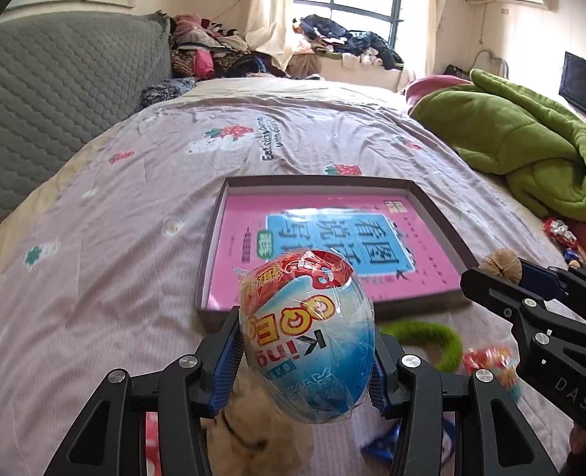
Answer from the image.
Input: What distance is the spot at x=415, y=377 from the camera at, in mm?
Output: 64 millimetres
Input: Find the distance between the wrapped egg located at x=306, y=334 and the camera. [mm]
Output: 72 millimetres
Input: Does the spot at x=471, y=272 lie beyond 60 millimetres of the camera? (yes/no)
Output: yes
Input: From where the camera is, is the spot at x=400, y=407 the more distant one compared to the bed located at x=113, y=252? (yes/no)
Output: no
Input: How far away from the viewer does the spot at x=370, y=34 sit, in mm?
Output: 2069 millimetres
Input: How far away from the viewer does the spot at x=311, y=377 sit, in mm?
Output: 69 millimetres
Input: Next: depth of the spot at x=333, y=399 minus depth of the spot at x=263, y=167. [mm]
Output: -368 millimetres
